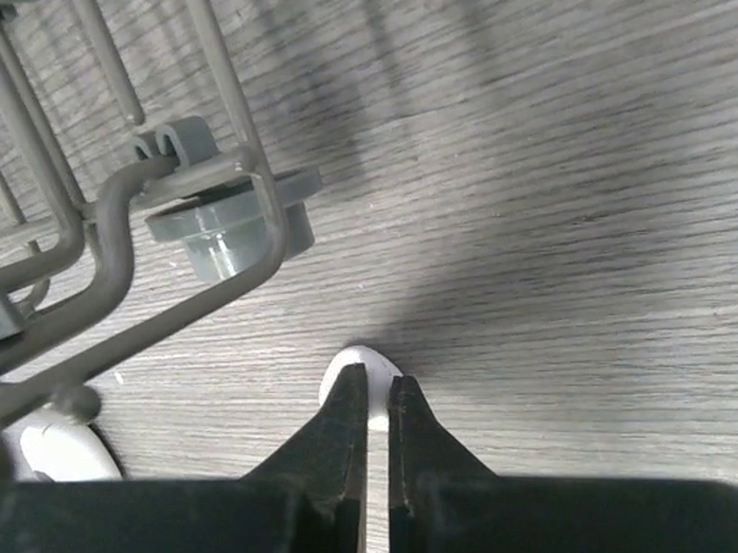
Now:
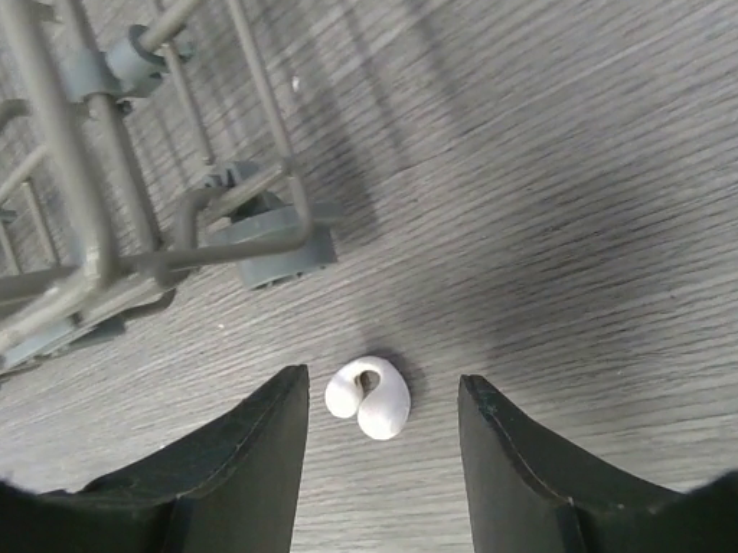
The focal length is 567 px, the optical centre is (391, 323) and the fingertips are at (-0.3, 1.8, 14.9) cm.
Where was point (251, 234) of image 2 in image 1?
[204, 230]
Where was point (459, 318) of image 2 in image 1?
[459, 298]
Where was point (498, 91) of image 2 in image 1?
[538, 33]
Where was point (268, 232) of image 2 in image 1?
[226, 230]
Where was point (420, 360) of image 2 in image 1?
[410, 335]
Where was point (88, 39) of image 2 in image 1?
out of view
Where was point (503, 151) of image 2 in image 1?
[536, 115]
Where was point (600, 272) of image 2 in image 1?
[634, 276]
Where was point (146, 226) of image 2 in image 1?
[57, 193]
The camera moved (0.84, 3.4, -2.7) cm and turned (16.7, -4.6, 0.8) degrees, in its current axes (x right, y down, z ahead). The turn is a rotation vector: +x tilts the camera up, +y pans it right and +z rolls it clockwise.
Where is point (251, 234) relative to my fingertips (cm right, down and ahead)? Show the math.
In image 1: (204, 230)
Lens distortion: small
With the camera's turn undone = (204, 230) rotated by (-16.7, 4.6, -0.8) degrees = (254, 399)
Parallax in y = 399 - 234 = 165 px
Pixels from centre = 399 - 323 = 76 px
Depth = (focal length * move down - pixels from centre * move ahead) / parallax = (567 * 3.4 - 76 * (-2.7)) / 165 = (1927.8 - (-205.2)) / 165 = 2133 / 165 = 12.9 cm
Right of the camera = (x - centre x) * depth / focal length = (251 - 391) * 12.9 / 567 = -3.2 cm
Down from the camera = (y - centre y) * depth / focal length = (234 - 323) * 12.9 / 567 = -2.0 cm
From the fingertips = (right, down, depth) - fingertips = (-3.2, -2.0, 12.9) - (-0.3, 1.8, 14.9) = (-2.9, -3.8, -2.0) cm
Between the fingers? no
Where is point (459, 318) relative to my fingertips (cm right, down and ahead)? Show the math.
In image 1: (459, 298)
Lens distortion: small
With the camera's turn undone = (459, 298) rotated by (-16.7, 4.6, -0.8) degrees = (510, 466)
Parallax in y = 466 - 318 = 148 px
Pixels from centre = 466 - 323 = 143 px
Depth = (focal length * move down - pixels from centre * move ahead) / parallax = (567 * 3.4 - 143 * (-2.7)) / 148 = (1927.8 - (-386.1)) / 148 = 2313.9 / 148 = 15.6 cm
Right of the camera = (x - centre x) * depth / focal length = (459 - 391) * 15.6 / 567 = 1.9 cm
Down from the camera = (y - centre y) * depth / focal length = (318 - 323) * 15.6 / 567 = -0.1 cm
From the fingertips = (right, down, depth) - fingertips = (1.9, -0.1, 15.6) - (-0.3, 1.8, 14.9) = (2.2, -1.9, 0.7) cm
Between the fingers? no
